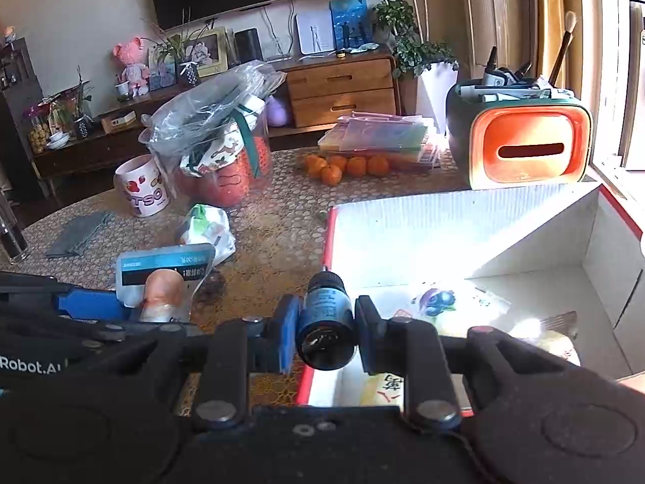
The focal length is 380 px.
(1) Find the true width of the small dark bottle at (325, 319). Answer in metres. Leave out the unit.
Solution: 0.019
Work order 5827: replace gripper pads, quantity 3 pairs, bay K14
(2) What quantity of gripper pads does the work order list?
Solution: 3 pairs
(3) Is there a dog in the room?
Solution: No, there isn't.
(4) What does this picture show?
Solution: A robot gripper holds a small dark bottle at the edge of an open white box on a patterned table, with a mug, oranges, bags and other household items around it.
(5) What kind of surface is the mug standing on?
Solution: A table with a patterned covering
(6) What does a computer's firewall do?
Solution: It filters network traffic to block unwanted connections.
